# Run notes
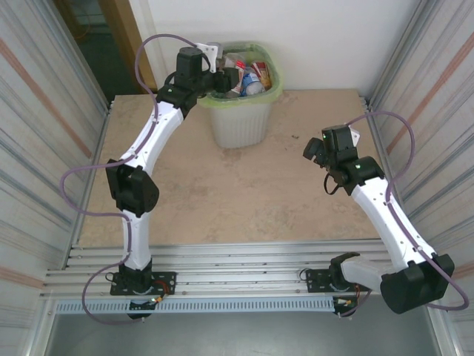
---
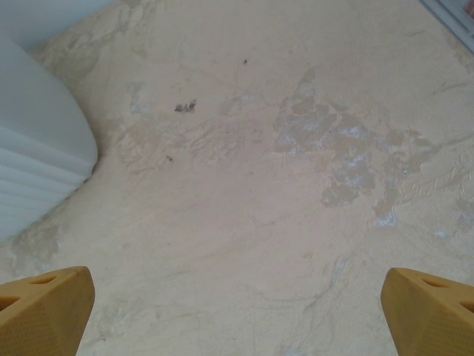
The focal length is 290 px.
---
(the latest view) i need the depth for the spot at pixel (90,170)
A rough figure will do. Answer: 380 mm
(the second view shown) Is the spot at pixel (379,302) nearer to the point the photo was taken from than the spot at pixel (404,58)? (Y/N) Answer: Y
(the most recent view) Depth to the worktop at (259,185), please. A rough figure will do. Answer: 334 mm
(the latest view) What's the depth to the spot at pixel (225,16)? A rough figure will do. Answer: 422 mm
